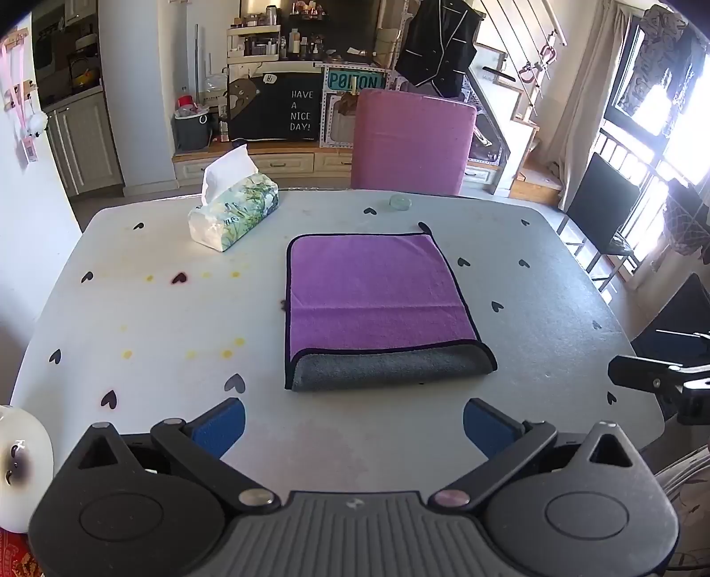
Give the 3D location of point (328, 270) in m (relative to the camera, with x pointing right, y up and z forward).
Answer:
(-0.043, 0.087, 0.543)

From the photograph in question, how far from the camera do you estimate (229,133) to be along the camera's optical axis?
5.984ft

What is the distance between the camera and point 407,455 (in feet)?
1.226

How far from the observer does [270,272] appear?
533 mm

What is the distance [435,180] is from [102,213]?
1.904 meters

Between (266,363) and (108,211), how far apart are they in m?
0.602

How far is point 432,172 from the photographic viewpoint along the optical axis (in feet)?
6.305

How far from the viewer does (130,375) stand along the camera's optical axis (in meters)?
0.383

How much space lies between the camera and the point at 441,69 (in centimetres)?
151.1

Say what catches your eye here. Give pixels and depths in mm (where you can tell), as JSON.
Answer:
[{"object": "strip", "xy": [391, 371], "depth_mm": 424}, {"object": "tissue pack", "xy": [233, 211], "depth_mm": 527}, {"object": "purple towel", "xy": [377, 293], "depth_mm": 526}, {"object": "small clear round dish", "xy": [400, 202]}, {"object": "pink chair", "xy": [411, 140], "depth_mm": 1741}, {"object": "white table", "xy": [178, 311], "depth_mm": 460}]

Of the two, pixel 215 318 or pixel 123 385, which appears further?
pixel 215 318

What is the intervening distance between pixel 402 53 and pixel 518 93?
2.956ft

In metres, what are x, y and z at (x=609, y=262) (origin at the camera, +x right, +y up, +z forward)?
(2.031, 0.489, 2.025)

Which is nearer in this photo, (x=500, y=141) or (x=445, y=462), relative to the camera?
(x=445, y=462)

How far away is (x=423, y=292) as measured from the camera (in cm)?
53.9

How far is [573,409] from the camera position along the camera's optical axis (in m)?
0.432

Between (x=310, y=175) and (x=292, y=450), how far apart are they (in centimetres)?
210.3

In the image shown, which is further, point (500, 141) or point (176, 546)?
point (500, 141)
